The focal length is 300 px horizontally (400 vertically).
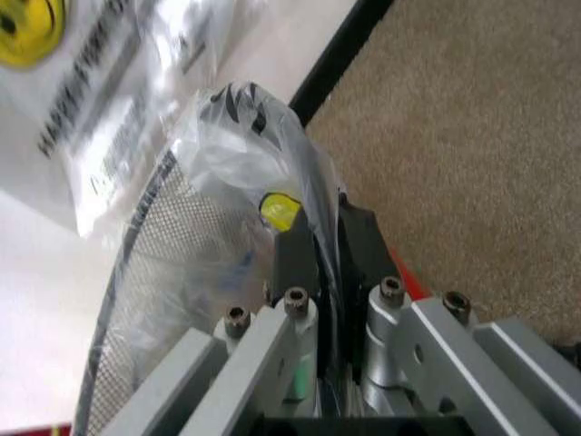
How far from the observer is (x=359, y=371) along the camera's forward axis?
104mm

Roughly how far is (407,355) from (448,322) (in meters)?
0.015

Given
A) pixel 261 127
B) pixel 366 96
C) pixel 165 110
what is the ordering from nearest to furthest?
pixel 261 127
pixel 165 110
pixel 366 96

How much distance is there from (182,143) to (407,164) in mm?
300

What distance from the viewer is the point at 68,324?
0.564 m

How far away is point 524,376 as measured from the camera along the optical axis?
0.067 m

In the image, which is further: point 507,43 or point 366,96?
point 366,96

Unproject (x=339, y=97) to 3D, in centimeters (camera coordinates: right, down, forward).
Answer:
(8.1, -14.5, 46.7)

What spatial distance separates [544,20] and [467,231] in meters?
0.181

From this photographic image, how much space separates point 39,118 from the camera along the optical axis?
1.077 ft

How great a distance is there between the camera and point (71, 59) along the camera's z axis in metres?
0.306

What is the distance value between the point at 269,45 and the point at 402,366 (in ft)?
1.261

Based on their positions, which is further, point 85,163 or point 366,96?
point 366,96

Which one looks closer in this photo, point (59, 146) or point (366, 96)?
point (59, 146)

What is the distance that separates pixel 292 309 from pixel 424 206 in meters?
0.321

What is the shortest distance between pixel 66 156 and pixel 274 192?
328 mm

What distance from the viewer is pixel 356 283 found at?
0.099 metres

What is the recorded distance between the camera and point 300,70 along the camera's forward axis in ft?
1.453

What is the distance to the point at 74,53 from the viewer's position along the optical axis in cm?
30.2

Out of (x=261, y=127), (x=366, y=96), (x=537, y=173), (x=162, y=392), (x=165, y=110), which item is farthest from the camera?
(x=366, y=96)

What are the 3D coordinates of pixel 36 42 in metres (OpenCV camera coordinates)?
(-0.250, -0.132, 0.289)

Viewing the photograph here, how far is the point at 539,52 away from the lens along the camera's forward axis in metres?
0.306

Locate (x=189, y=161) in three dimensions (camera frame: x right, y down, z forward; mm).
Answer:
(-60, -26, 177)
